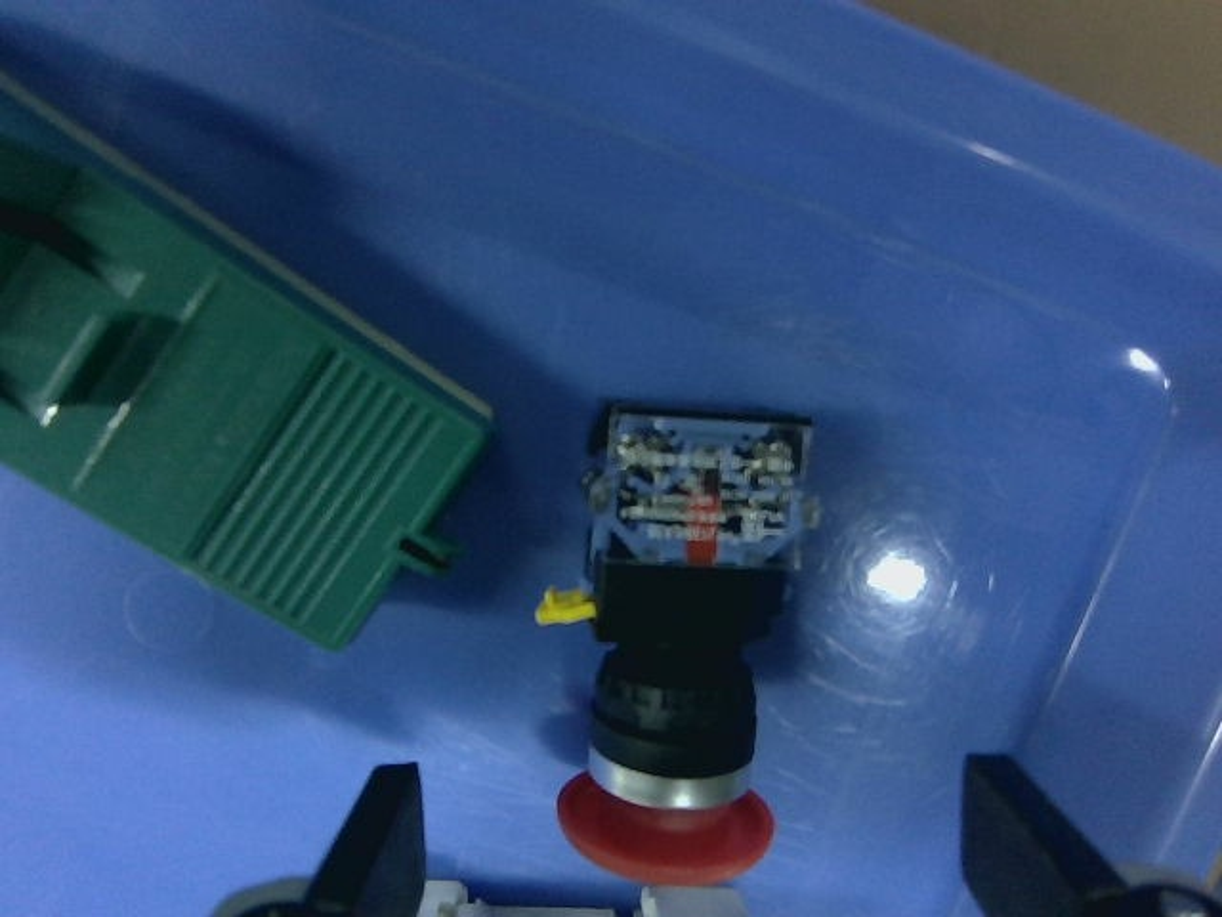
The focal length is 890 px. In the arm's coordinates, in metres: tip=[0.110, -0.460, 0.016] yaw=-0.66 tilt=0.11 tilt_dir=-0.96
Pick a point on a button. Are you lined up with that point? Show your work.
Button: at (686, 631)
Where the gripper would land: (684, 779)
Error right in the picture ~ 0.000 m
Error up in the picture ~ 0.031 m
Picture right, in the arm's axes = (cos(yaw), sin(yaw)) = (cos(-0.66), sin(-0.66)) = (0.790, -0.613)
Picture up, in the arm's axes = (-sin(yaw), cos(yaw)) = (0.613, 0.790)
Move = error right * picture right + error up * picture up = 0.000 * (0.790, -0.613) + 0.031 * (0.613, 0.790) = (0.019, 0.024) m
Target = tip + move = (0.110, -0.460) + (0.019, 0.024) = (0.129, -0.436) m
Length of the move = sqrt(0.019**2 + 0.024**2) = 0.031 m
Lined up (within 0.02 m)? 0.031 >= 0.02, so no
